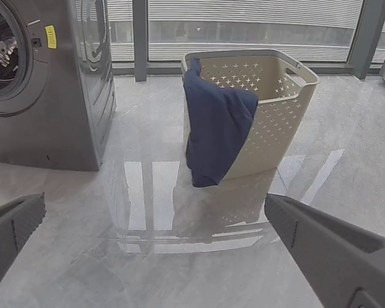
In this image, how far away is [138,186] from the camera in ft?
2.53

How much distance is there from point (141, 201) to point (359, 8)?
1.73m

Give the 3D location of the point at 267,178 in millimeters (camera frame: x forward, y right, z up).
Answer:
(845, 259, -92)

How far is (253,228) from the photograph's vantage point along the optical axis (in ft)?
2.34

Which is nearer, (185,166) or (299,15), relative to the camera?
(185,166)

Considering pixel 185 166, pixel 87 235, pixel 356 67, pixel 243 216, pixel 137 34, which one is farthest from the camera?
pixel 356 67

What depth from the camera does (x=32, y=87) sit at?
0.51 m

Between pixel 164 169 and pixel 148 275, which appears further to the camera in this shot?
pixel 164 169

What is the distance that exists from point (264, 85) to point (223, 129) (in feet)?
1.33

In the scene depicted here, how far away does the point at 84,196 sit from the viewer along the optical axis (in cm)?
71.2

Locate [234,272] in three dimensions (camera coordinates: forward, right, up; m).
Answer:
(0.620, 0.112, -0.307)

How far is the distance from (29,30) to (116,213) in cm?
55.4

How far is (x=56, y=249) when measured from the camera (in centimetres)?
58.3

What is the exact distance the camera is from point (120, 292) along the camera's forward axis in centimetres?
54.9

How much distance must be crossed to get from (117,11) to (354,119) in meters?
1.36

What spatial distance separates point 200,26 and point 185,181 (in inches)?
35.28

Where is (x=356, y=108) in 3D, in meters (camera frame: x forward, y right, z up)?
(1.207, 0.921, 0.191)

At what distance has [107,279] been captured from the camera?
1.849ft

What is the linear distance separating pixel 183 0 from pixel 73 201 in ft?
3.56

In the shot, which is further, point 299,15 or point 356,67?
point 356,67

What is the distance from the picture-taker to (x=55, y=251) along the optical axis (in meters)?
0.58

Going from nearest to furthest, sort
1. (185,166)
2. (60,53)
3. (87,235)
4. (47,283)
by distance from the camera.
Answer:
(60,53), (47,283), (87,235), (185,166)

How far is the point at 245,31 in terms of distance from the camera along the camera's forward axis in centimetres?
127.0
